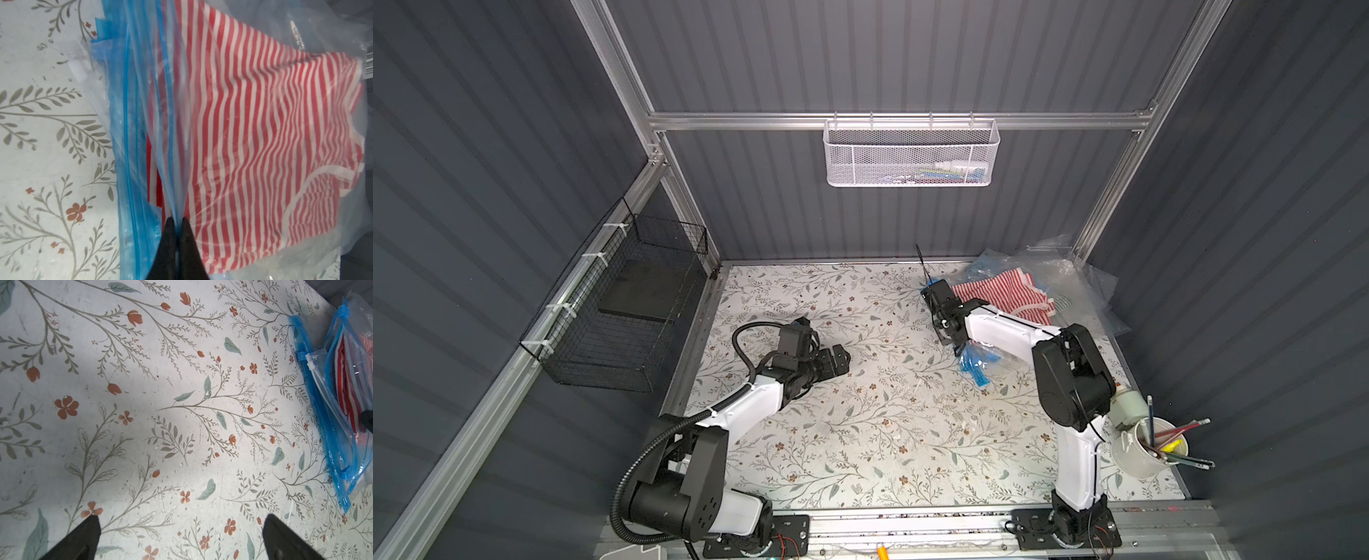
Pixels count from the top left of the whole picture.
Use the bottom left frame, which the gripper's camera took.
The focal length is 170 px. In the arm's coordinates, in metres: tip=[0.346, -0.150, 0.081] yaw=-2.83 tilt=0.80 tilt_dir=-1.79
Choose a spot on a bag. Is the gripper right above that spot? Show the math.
Bag: pixel (344, 445)
Spot straight below the gripper: (148, 502)
Offset right in the picture ≈ 0.333 m
Offset up in the picture ≈ 0.060 m
Picture right, in the arm's axes = (cos(yaw), sin(yaw)) = (cos(-2.83), sin(-2.83)) = (-0.952, -0.307)
Picture up, in the arm's axes = (-sin(yaw), cos(yaw)) = (0.307, -0.952)
Move = offset right * picture right + offset up * picture up = 0.333 * (-0.952, -0.307) + 0.060 * (0.307, -0.952) = (-0.299, -0.159) m
New position = tip + move = (0.346, -0.150) + (-0.299, -0.159) = (0.047, -0.309) m
Length of the move = sqrt((-0.299)^2 + (-0.159)^2) = 0.339 m
Lined up (within 0.02 m)? 0.339 >= 0.02, so no
